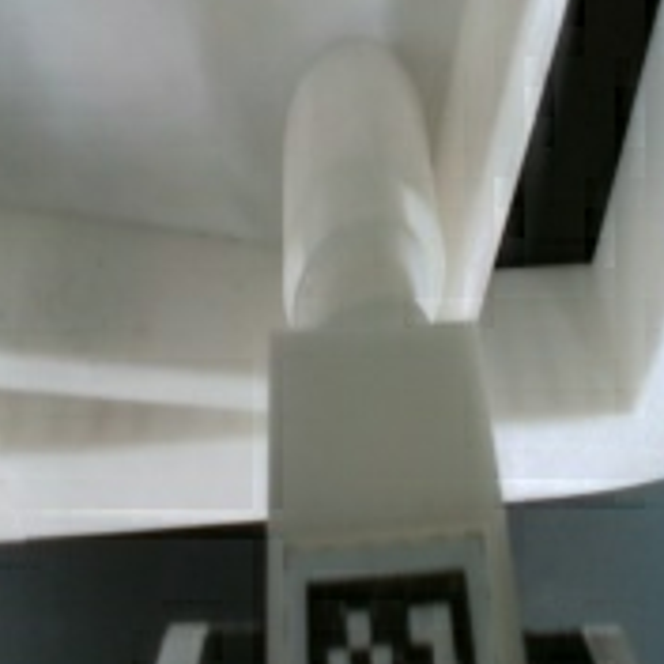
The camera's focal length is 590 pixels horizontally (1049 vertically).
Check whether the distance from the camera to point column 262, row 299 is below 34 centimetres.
Yes
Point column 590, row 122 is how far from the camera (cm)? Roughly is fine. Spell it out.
Fourteen centimetres
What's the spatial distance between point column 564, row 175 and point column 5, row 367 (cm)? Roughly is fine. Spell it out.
Thirteen centimetres
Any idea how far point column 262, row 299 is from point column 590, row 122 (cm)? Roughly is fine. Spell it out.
Eight centimetres
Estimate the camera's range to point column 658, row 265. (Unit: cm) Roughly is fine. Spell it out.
Thirteen centimetres
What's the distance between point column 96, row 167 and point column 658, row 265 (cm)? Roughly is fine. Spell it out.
Thirteen centimetres
